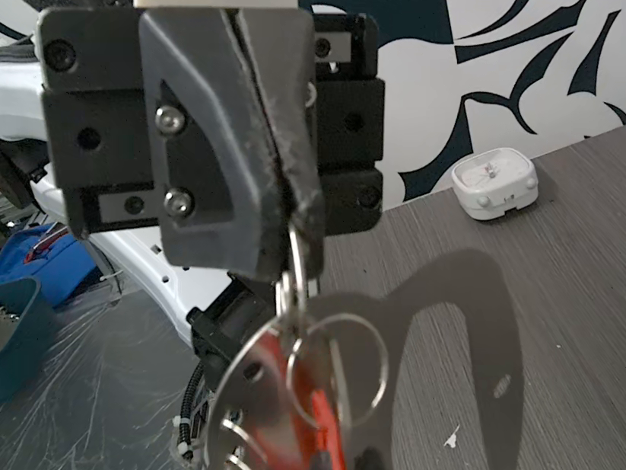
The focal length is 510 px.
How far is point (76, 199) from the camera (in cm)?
15.5
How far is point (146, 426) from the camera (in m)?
0.529
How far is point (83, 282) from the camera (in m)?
0.770
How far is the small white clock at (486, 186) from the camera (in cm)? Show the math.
Actual size ≈ 9.6 cm
Edges: (456, 196), (537, 172)
Size in the image = √((537 − 456)² + (196 − 172)²) = 84 px
Distance = focal length × actual size / size in the image = 510 × 9.6 / 84 = 58.3 cm
